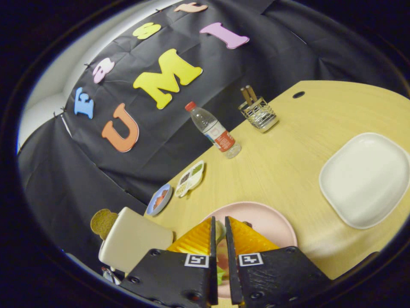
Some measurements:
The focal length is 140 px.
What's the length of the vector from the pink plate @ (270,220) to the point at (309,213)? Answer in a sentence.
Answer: It comes to 2.4 inches.
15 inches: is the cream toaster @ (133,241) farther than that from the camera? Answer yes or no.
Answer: No
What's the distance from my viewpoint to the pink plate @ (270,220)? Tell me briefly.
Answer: About 6.4 inches.
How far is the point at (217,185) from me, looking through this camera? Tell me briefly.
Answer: About 14.9 inches from the camera.
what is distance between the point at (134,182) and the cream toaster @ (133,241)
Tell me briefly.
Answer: Around 32.2 inches.
